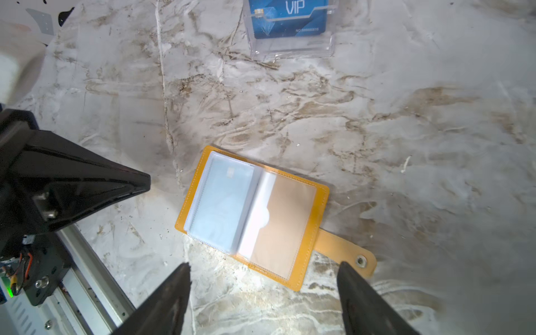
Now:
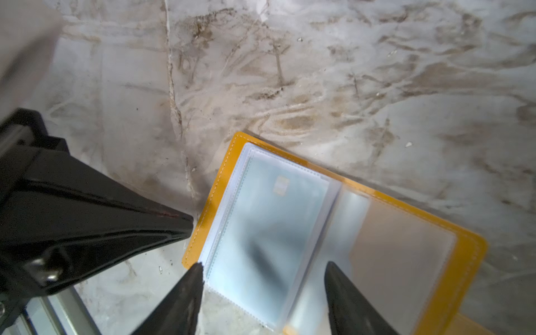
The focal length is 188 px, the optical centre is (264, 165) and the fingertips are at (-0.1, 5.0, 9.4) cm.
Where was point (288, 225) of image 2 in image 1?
[234, 194]
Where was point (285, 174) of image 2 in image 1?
[232, 166]
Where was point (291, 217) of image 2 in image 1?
[236, 189]
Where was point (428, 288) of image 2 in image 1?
[306, 218]
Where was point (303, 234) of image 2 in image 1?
[242, 197]
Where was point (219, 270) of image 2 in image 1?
[197, 225]
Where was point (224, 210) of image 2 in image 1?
[199, 191]
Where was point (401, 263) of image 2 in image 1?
[292, 207]
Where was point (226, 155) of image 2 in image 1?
[200, 159]
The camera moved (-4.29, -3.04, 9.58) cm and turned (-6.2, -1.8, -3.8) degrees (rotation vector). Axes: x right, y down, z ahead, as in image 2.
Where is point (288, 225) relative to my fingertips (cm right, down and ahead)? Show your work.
Same point in image 1: (234, 194)
Lens distortion: small
Without the rotation = (234, 194) rotated by (6.2, 1.8, 3.8) degrees = (239, 172)
Shift in y = 172 − 225 = -53 px
Pixels from centre = 172 − 165 = 7 px
Depth = (focal length × move down − pixels from centre × move ahead) ÷ shift = (188 × (-3.04) − 7 × 9.58) ÷ (-53) = (-571.52 − 67.06) ÷ (-53) = -638.58 ÷ (-53) = 12.0 cm
Right of the camera ≈ 1.5 cm
Down from the camera ≈ 3.6 cm
Offset = (right, down, depth) − fingertips = (1.5, 3.6, 12.0) − (-0.1, 5.0, 9.4) = (1.6, -1.4, 2.6) cm
Between the fingers? no
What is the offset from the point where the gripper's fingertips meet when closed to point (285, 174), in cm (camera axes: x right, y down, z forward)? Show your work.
Same point in image 1: (232, 166)
Lens distortion: small
Without the rotation = (232, 166) rotated by (6.2, 1.8, 3.8) degrees = (239, 144)
Shift in x = 239 − 285 = -46 px
Pixels from centre = 239 − 264 = -25 px
Depth = (focal length × move right − pixels from centre × move ahead) ÷ shift = (188 × (-4.29) − (-25) × 9.58) ÷ (-46) = (-806.52 − (-239.5)) ÷ (-46) = -567.02 ÷ (-46) = 12.3 cm
Right of the camera = (x − centre x) × depth ÷ focal length = (285 − 264) × 12.3 ÷ 188 = 1.4 cm
Down from the camera = (y − centre y) × depth ÷ focal length = (174 − 165) × 12.3 ÷ 188 = 0.6 cm
Offset = (right, down, depth) − fingertips = (1.4, 0.6, 12.3) − (-0.1, 5.0, 9.4) = (1.5, -4.4, 2.9) cm
Between the fingers? no
